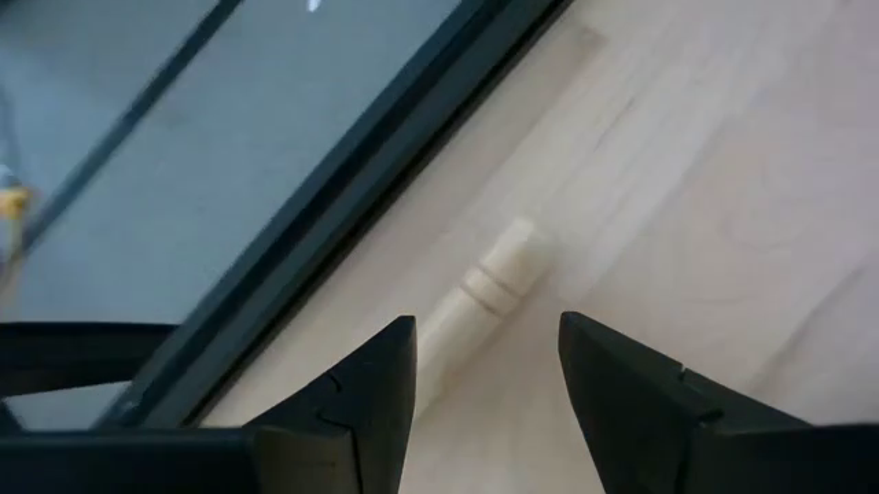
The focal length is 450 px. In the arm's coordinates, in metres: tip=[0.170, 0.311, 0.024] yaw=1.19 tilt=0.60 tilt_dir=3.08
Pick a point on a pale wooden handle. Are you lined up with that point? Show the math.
Pale wooden handle: pixel (480, 297)
Where the gripper would land if it went straight down: (495, 332)
Error right in the image ≈ -0.003 m
Error up in the image ≈ 0.011 m
Image right, in the arm's axes = (cos(yaw), sin(yaw)) = (cos(1.19), sin(1.19)) = (0.372, 0.928)
Image up, in the arm's axes = (-sin(yaw), cos(yaw)) = (-0.928, 0.372)
Move = error right × image right + error up × image up = -0.003 × (0.372, 0.928) + 0.011 × (-0.928, 0.372) = (-0.011, 0.001) m
New position = tip + move = (0.170, 0.311) + (-0.011, 0.001) = (0.159, 0.312) m
Length of the move = √((-0.011)² + 0.001²) = 0.011 m
Lined up (within 0.02 m)? 0.011 < 0.02, so yes
